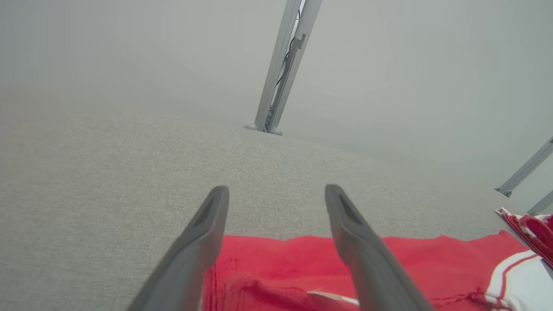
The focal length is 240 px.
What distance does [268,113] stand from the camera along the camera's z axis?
71.0cm

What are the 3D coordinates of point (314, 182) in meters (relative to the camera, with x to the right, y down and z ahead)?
(0.051, 0.036, 0.328)

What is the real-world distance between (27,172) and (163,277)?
0.25 metres

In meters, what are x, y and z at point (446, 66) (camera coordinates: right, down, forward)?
(0.449, -0.237, 0.632)

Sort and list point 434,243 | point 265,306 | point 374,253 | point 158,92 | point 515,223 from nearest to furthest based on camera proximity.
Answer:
1. point 374,253
2. point 265,306
3. point 434,243
4. point 515,223
5. point 158,92

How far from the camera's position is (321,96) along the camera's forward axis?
2.238 ft

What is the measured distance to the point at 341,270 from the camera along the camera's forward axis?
0.21 metres

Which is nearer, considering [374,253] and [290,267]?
[374,253]

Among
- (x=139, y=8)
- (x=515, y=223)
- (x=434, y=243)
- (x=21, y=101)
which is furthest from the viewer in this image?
(x=139, y=8)

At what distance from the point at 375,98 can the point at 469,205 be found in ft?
1.23

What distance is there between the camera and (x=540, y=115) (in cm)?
72.1

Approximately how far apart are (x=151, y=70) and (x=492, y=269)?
729 mm

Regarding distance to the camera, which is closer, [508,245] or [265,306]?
[265,306]

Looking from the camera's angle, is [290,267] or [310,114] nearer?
[290,267]

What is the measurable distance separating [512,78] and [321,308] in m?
0.86

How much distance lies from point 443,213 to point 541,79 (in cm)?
66.2

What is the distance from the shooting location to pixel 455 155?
806mm

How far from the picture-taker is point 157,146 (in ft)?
1.00

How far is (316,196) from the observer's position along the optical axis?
0.30 metres

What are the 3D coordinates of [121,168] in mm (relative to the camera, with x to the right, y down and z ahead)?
(-161, 14, 254)

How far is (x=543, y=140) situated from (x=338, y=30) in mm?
816

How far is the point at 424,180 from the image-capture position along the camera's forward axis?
0.46 metres

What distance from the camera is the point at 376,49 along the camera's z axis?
609 mm
